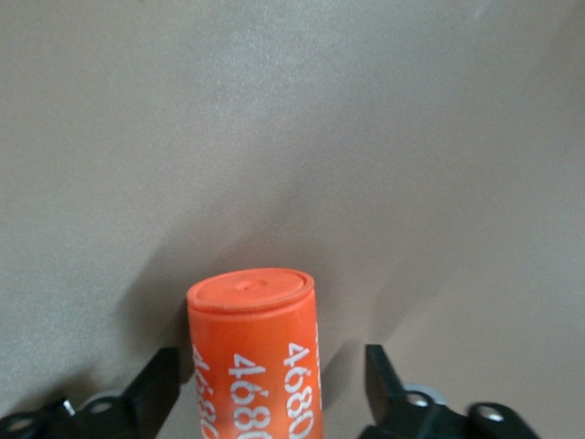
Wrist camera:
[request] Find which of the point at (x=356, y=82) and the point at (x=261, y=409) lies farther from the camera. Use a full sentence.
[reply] Of the point at (x=356, y=82) and the point at (x=261, y=409), the one farther from the camera is the point at (x=356, y=82).
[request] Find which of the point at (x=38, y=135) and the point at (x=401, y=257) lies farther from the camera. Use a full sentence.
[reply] Of the point at (x=38, y=135) and the point at (x=401, y=257), the one farther from the camera is the point at (x=401, y=257).
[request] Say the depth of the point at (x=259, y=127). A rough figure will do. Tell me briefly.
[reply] The point at (x=259, y=127) sits 147 mm from the camera.
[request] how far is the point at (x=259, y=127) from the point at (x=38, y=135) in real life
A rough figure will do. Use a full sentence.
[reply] The distance from the point at (x=38, y=135) to the point at (x=259, y=127) is 82 mm.
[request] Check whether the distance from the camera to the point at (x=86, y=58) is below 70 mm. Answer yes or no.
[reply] no
